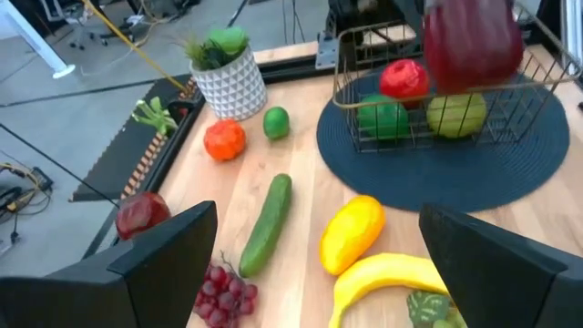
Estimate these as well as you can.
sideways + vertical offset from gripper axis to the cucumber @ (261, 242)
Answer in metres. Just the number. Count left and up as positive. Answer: [+0.053, -0.170]
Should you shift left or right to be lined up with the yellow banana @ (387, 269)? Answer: right
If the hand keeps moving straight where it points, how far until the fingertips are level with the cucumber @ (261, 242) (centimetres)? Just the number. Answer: 23.3
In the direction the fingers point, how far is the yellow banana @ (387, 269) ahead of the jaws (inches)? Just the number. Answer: 6.7
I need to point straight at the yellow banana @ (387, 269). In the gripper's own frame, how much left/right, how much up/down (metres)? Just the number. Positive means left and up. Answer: [-0.093, -0.162]
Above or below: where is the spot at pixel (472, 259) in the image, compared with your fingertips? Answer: below
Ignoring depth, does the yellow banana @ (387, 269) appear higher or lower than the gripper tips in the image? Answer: lower
